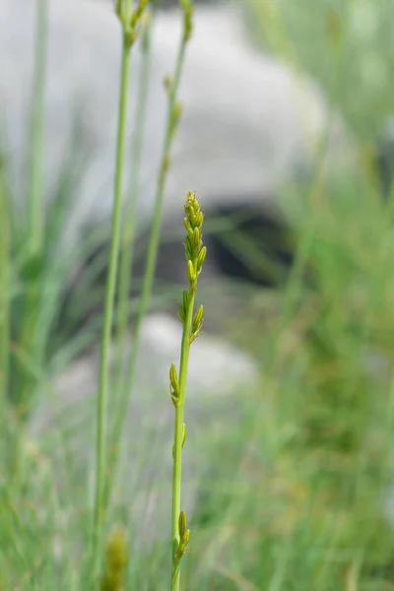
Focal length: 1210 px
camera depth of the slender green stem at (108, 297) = 29 inches
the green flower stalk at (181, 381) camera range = 24 inches
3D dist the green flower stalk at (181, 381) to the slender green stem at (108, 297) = 6 inches
